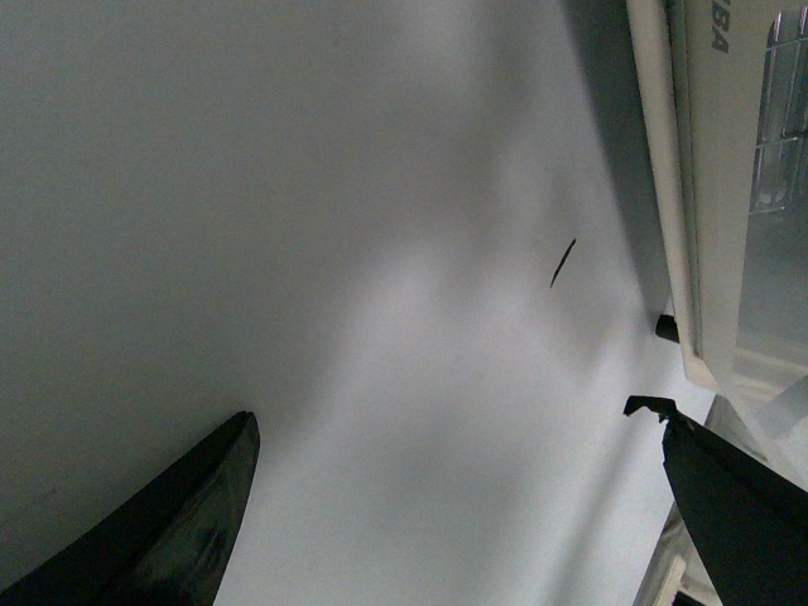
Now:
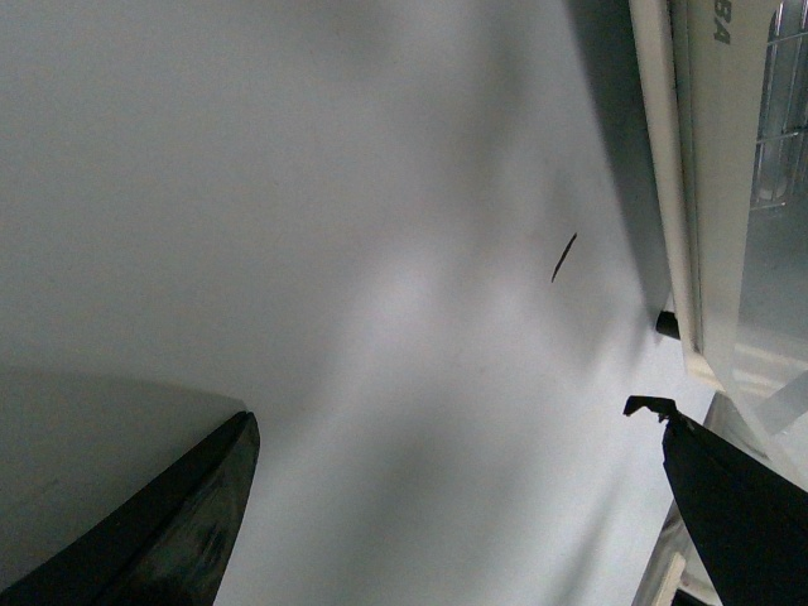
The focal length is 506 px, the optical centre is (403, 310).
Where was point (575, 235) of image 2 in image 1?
[574, 240]
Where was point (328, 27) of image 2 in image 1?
[327, 34]
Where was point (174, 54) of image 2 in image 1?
[174, 64]
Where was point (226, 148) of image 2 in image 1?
[225, 156]
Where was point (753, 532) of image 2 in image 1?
on the gripper
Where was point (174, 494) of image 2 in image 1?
on the gripper
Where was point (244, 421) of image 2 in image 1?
on the gripper
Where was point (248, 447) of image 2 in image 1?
on the gripper
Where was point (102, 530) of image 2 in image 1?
on the gripper
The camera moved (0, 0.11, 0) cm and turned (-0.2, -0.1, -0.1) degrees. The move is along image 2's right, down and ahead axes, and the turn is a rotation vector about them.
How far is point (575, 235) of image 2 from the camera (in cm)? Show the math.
Match in image 1: (574, 240)
Lens distortion: small
Corrected for the turn = (574, 240) rotated by (0.2, 0.1, 0.1) degrees = (575, 238)
Disparity in y = 238 - 235 = 3 px, too small to triangulate
Estimated depth ~ 20.0 cm
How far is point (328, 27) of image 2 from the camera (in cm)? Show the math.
Match in image 1: (327, 34)
Lens distortion: small
Corrected for the turn = (327, 34) rotated by (0.2, 0.1, 0.1) degrees = (328, 32)
Disparity in y = 32 - 27 = 5 px, too small to triangulate
Estimated depth ~ 8.9 cm
